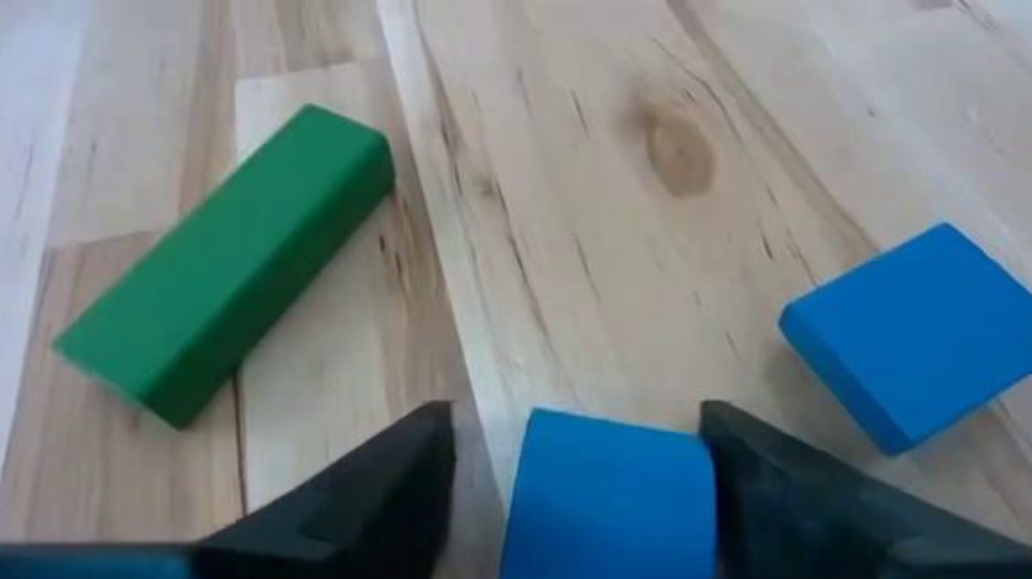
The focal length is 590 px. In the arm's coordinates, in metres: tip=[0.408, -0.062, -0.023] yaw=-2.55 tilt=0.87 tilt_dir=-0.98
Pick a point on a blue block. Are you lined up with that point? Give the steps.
Blue block: pixel (925, 331)
Where the gripper would land, going straight down: (580, 430)
Error right in the picture ~ 0.052 m
Error up in the picture ~ 0.005 m
Picture right, in the arm's axes = (cos(yaw), sin(yaw)) = (cos(-2.55), sin(-2.55)) = (-0.830, -0.558)
Picture up, in the arm's axes = (-sin(yaw), cos(yaw)) = (0.558, -0.830)
Move = error right * picture right + error up * picture up = 0.052 * (-0.830, -0.558) + 0.005 * (0.558, -0.830) = (-0.040, -0.033) m
Target = tip + move = (0.408, -0.062) + (-0.040, -0.033) = (0.368, -0.095) m
Length of the move = sqrt((-0.040)**2 + (-0.033)**2) = 0.052 m
Lined up (within 0.02 m)? 0.052 >= 0.02, so no
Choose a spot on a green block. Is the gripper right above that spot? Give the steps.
Green block: pixel (169, 329)
Where the gripper would land, going straight down: (580, 430)
Error right in the picture ~ -0.068 m
Error up in the picture ~ 0.010 m
Picture right, in the arm's axes = (cos(yaw), sin(yaw)) = (cos(-2.55), sin(-2.55)) = (-0.830, -0.558)
Picture up, in the arm's axes = (-sin(yaw), cos(yaw)) = (0.558, -0.830)
Move = error right * picture right + error up * picture up = -0.068 * (-0.830, -0.558) + 0.010 * (0.558, -0.830) = (0.062, 0.030) m
Target = tip + move = (0.408, -0.062) + (0.062, 0.030) = (0.470, -0.032) m
Length of the move = sqrt(0.062**2 + 0.030**2) = 0.069 m
Lined up (within 0.02 m)? 0.069 >= 0.02, so no
